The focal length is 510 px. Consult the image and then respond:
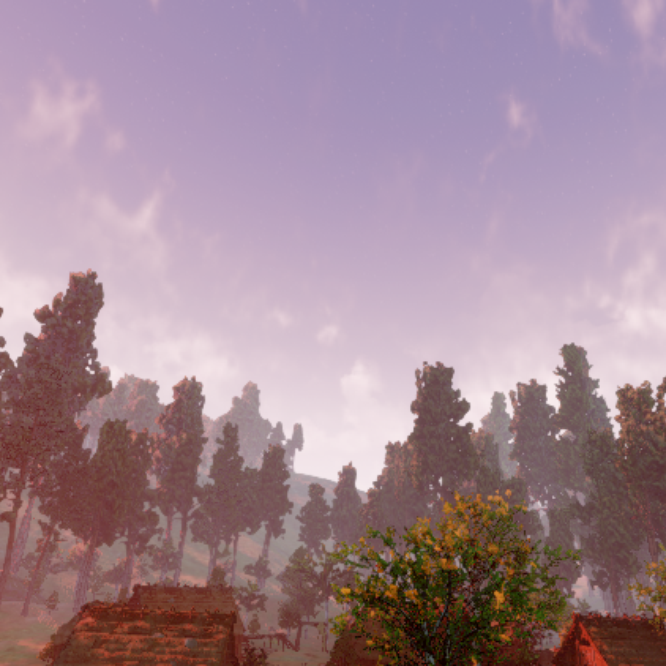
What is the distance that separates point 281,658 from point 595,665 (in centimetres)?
3516

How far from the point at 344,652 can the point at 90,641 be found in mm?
22803

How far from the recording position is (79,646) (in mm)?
36325

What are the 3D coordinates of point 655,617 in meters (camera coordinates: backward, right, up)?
(-43.16, 28.46, -25.58)

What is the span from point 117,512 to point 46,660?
27.4 m

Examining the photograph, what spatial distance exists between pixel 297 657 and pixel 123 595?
82.0 feet

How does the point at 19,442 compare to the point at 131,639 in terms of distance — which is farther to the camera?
the point at 19,442

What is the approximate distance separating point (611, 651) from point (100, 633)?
4259 cm

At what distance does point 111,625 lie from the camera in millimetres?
38037

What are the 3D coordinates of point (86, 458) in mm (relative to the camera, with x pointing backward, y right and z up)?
(-76236, -38715, -20282)

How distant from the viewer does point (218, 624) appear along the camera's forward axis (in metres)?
38.8

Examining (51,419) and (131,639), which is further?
(51,419)

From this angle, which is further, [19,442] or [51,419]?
[51,419]

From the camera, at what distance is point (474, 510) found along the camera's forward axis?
40469 mm

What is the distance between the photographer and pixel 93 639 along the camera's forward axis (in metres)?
36.8

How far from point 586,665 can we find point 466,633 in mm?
41148

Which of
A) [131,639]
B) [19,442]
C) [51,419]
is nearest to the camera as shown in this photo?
[131,639]

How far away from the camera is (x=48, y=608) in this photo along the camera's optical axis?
69113mm

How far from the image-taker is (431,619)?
56.5 feet

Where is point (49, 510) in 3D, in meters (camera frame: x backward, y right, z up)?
(-69.86, -41.17, -26.32)

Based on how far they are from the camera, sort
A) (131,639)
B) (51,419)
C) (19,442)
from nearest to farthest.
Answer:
(131,639), (19,442), (51,419)

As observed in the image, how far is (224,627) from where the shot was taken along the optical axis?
38509mm

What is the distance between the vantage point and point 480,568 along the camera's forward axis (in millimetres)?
40288
